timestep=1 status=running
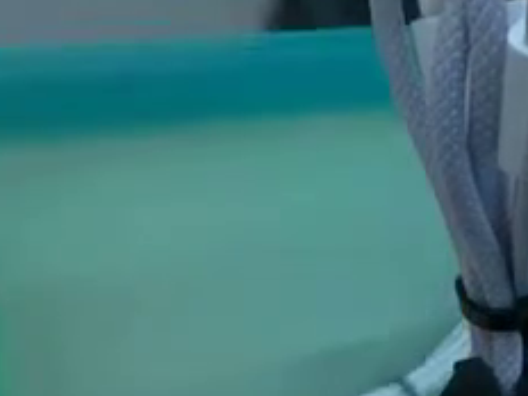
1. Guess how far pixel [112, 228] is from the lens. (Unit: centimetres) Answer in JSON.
{"result_cm": 30.8}
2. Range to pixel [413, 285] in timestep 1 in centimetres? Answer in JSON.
{"result_cm": 32.1}
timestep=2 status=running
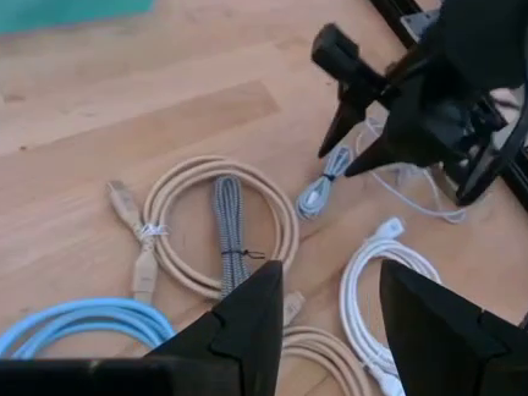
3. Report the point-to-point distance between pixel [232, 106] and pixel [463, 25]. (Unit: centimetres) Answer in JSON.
{"result_cm": 27.0}
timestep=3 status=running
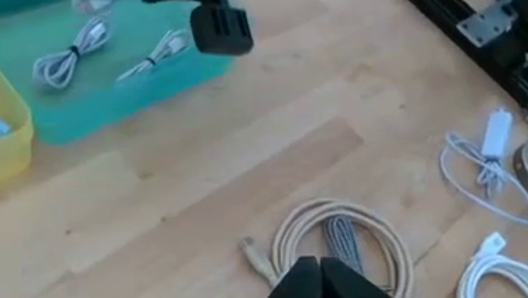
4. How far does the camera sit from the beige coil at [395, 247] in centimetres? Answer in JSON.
{"result_cm": 47.8}
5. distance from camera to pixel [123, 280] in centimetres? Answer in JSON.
{"result_cm": 39.5}
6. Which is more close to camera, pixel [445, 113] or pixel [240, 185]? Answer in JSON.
{"result": "pixel [240, 185]"}
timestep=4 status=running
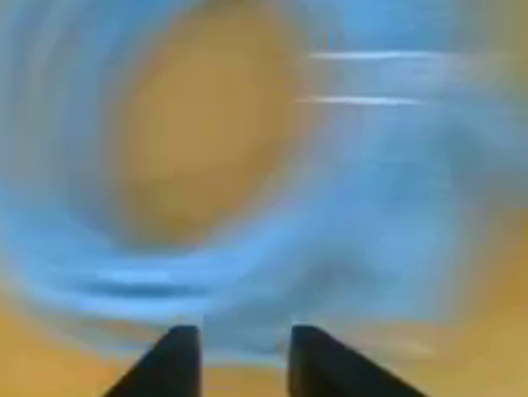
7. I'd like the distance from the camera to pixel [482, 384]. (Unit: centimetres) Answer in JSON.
{"result_cm": 24.0}
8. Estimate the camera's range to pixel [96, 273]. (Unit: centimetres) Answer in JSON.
{"result_cm": 23.4}
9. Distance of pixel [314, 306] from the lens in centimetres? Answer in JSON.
{"result_cm": 23.4}
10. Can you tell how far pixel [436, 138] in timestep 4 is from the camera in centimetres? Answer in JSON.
{"result_cm": 23.0}
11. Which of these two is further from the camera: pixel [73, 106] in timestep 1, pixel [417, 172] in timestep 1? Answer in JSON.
{"result": "pixel [417, 172] in timestep 1"}
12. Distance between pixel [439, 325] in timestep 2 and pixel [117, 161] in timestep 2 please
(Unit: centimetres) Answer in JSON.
{"result_cm": 35.1}
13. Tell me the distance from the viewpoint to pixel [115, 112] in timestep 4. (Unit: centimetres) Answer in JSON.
{"result_cm": 23.1}
